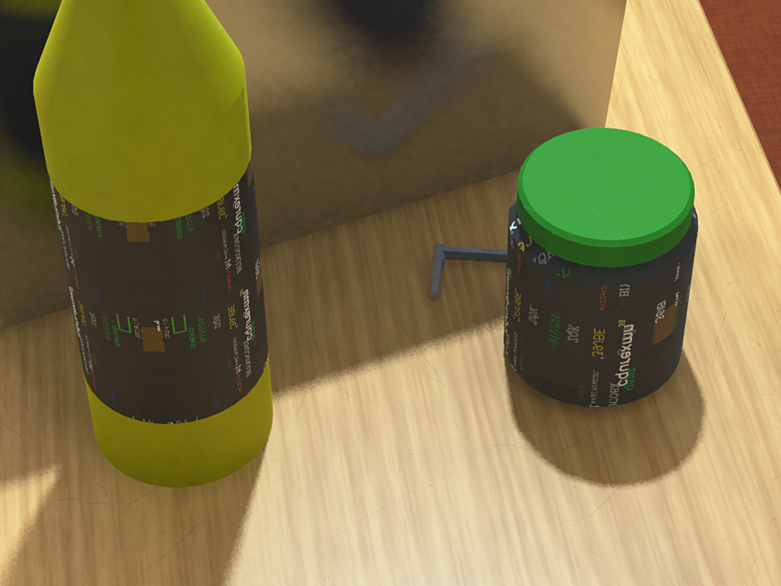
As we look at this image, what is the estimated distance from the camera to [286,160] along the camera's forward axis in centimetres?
87.9

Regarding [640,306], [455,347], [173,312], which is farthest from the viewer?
[455,347]

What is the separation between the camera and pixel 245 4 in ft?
2.612

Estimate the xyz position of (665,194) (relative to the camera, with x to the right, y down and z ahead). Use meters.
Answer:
(0.110, -0.040, 0.799)

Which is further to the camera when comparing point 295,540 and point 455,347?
point 455,347

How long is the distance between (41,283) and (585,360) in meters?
0.240

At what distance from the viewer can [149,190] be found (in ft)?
2.315

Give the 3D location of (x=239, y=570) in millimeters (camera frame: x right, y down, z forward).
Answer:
(-60, 110, 793)

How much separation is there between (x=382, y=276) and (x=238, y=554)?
16.7 cm

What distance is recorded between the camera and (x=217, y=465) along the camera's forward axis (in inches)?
32.26

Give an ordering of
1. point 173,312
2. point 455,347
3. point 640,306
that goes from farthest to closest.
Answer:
point 455,347
point 640,306
point 173,312

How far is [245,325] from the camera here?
0.780 metres

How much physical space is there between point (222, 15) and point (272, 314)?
15.5 centimetres

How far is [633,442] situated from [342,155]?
183 mm

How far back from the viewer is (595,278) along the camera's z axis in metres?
0.791

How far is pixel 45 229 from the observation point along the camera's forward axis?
84.7 cm

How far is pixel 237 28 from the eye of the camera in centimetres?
80.4

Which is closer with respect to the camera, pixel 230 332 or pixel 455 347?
pixel 230 332

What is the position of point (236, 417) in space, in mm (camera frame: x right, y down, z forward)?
(-62, 50, 807)

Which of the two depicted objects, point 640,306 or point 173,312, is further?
point 640,306

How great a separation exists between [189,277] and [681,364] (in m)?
0.241

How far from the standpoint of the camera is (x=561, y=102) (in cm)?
92.8

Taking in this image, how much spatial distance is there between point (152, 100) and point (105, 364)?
0.449 feet
